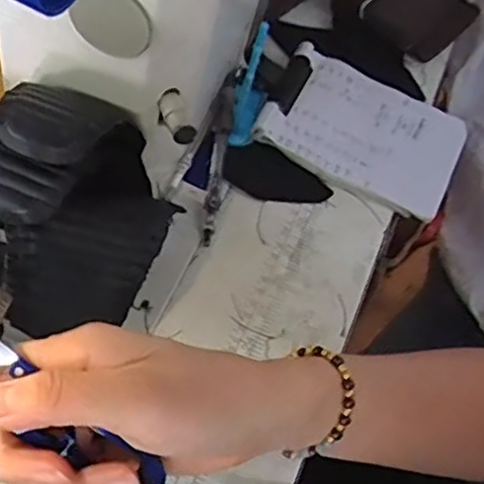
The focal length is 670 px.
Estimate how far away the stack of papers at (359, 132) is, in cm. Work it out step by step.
Edge pixels: (275, 90), (450, 179)
Actual size ~ 15.1 cm
Size in the image = sqrt((450 - 275)**2 + (179 - 90)**2) = 196 px
Distance = focal length * actual size / size in the image = 670 * 15.1 / 196 = 51.6 cm
